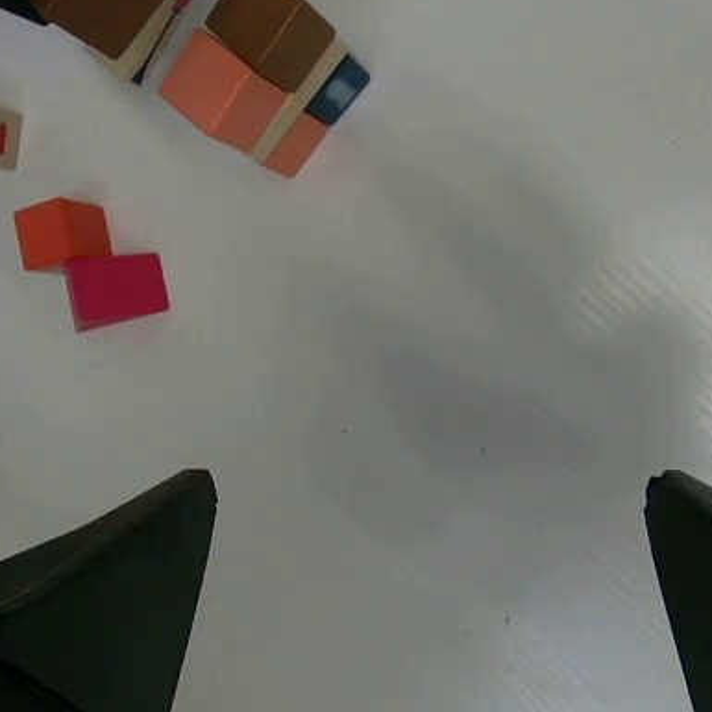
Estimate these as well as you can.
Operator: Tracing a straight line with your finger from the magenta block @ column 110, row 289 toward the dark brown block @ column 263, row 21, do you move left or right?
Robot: right
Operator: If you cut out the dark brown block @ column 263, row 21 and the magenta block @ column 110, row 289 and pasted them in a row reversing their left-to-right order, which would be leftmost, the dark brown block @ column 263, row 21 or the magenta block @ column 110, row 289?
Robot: the dark brown block
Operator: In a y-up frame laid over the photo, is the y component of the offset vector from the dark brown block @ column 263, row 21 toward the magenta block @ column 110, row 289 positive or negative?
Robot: negative
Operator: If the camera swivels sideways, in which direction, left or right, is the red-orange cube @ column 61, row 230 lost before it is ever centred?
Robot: right
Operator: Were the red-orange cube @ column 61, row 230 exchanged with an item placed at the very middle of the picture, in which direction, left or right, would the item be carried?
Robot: left
